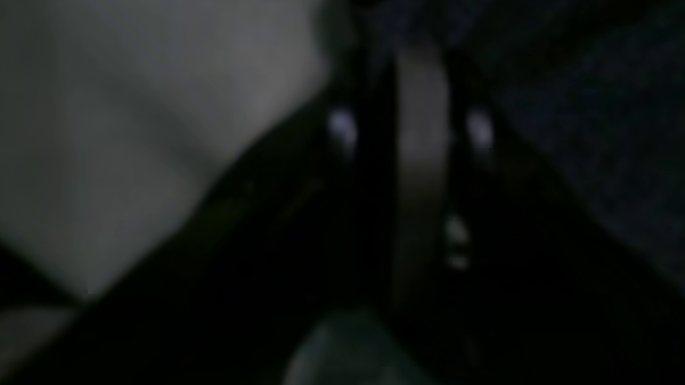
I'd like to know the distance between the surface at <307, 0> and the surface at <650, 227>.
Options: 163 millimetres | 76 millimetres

76 millimetres

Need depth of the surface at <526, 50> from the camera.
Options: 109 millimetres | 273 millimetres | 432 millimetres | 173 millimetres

109 millimetres

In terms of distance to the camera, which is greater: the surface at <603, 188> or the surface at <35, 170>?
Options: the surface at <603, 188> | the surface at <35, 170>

the surface at <35, 170>

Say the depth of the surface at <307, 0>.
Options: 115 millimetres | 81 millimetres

115 millimetres

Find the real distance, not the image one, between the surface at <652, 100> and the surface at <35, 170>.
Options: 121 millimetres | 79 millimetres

121 millimetres

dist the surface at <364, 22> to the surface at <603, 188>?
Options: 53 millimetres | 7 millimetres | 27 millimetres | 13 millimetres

53 millimetres

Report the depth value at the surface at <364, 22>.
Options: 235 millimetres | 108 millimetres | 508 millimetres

108 millimetres

